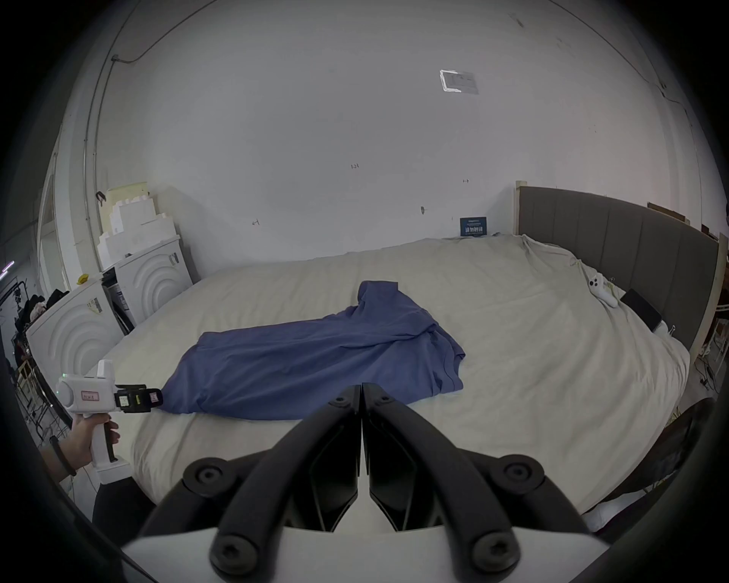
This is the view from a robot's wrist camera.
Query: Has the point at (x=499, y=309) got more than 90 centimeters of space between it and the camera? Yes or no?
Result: No.
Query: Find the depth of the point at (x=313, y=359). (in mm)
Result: 406 millimeters.
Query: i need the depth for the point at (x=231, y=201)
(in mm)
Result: 1111 millimeters.
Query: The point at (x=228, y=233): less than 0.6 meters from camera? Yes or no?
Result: No.
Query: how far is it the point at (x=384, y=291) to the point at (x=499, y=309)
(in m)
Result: 0.308 meters.
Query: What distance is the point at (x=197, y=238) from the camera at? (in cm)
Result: 120.9 centimeters.
